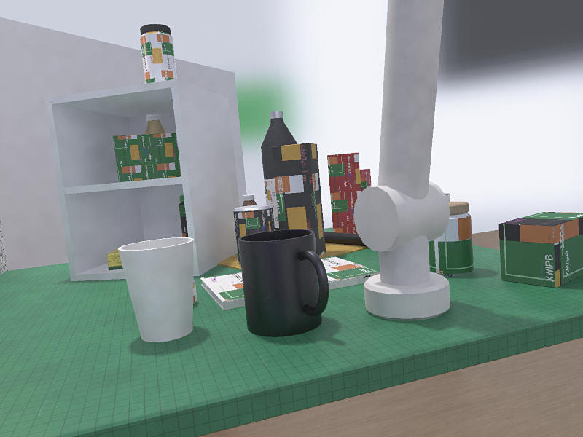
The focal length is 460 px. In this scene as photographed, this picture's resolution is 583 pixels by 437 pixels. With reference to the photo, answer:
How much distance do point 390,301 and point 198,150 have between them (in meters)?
0.509

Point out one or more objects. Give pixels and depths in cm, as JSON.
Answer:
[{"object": "jar", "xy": [157, 53], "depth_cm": 96.0}, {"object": "box", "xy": [299, 190], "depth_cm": 86.8}]

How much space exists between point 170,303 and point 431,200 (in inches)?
12.09

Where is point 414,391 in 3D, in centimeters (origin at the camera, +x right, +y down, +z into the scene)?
(59.3, 83.6, 223.3)

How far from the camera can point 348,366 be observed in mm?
402

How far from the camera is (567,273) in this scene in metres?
0.588

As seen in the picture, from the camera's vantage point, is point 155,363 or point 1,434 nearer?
point 1,434

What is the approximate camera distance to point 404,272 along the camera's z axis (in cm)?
51.3

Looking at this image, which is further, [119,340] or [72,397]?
[119,340]

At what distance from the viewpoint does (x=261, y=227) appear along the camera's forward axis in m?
0.839

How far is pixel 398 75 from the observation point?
0.473m

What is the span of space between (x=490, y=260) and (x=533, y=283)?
0.159 m

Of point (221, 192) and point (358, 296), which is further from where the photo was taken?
point (221, 192)

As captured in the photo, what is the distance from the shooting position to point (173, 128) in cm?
108.5

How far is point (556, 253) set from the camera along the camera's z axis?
1.865ft

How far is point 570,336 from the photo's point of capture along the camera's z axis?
47.5 cm

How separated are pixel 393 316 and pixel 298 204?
40.3cm

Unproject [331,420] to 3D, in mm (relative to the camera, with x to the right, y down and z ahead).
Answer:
(175, 893, 2043)
